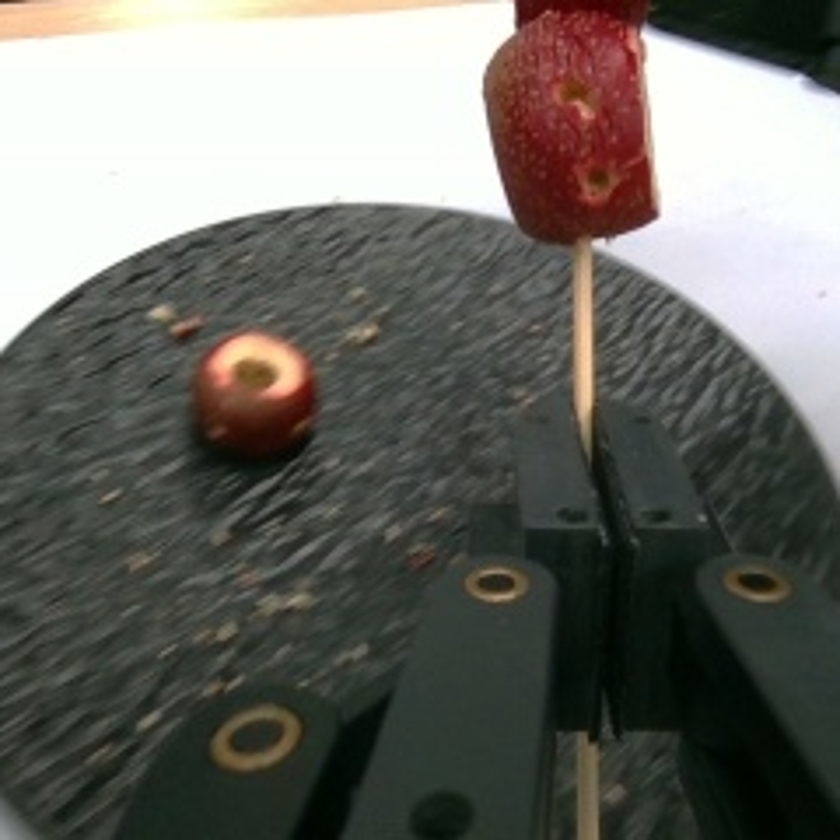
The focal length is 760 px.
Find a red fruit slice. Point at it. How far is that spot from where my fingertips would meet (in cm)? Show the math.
Where the fingertips would meet: at (569, 471), depth ≈ 11.4 cm
Red fruit slice: at (561, 78), depth ≈ 8.0 cm
Ahead = object depth − fingertip depth = 8.0 − 11.4 = -3.4 cm
Right of the fingertips ≈ -0.4 cm
Down from the fingertips ≈ -4.3 cm
Total distance = √(ahead² + right² + down²) = √((-3.4)² + (-0.4)² + (-4.3)²) = 5.5 cm
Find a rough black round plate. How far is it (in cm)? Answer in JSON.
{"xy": [152, 568], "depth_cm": 15.8}
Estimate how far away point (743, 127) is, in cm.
40.5
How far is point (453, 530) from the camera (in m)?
0.183
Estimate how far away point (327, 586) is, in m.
0.166
